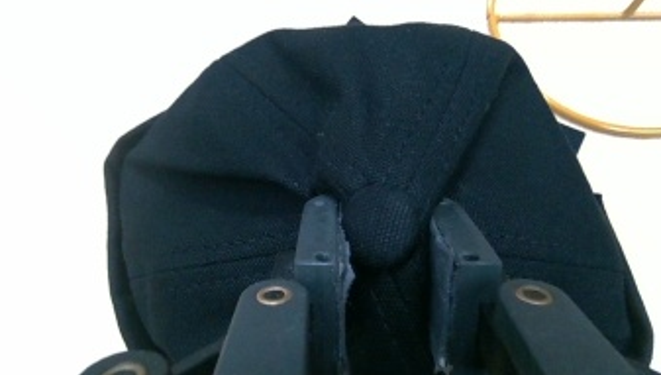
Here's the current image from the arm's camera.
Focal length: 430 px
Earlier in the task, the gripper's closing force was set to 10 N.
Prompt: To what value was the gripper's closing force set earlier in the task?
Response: The gripper's closing force was set to 10 N.

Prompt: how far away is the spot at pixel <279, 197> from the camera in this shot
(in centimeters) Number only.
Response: 11.3

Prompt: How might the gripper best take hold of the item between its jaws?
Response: Pinch the raised centre gently

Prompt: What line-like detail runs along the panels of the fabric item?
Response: Stitched seams

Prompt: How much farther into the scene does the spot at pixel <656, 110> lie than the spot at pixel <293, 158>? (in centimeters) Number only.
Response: 12.2

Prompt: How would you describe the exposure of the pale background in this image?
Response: The pale background is very bright and appears overexposed.

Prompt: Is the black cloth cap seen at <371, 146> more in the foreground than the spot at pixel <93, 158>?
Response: Yep

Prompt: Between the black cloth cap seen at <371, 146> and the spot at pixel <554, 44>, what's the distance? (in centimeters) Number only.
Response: 20.8

